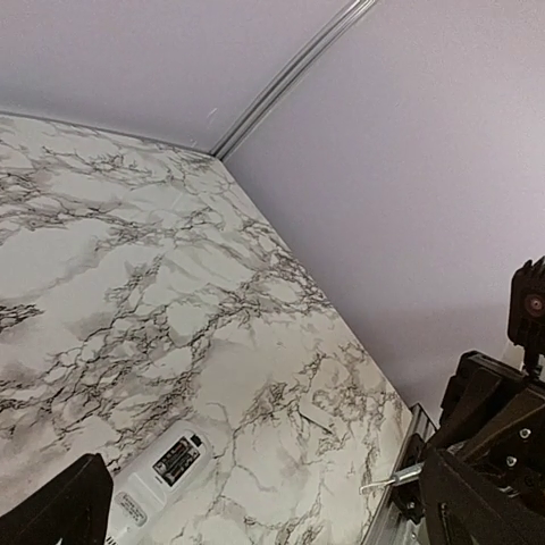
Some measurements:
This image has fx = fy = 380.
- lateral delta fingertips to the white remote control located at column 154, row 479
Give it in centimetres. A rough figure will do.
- Left: 8 cm.
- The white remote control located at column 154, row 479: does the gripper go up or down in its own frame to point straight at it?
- Down.
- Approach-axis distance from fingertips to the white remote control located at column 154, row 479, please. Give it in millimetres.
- Approx. 107 mm.
